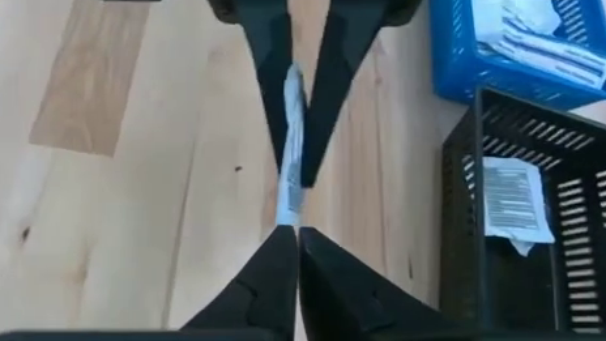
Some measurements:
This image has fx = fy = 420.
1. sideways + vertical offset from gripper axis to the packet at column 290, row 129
Left by 0cm, then up by 2cm.
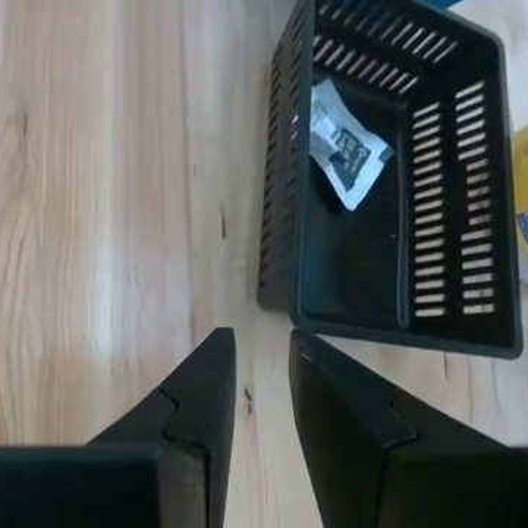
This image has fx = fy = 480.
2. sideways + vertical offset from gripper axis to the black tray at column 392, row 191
Right by 8cm, then up by 0cm.
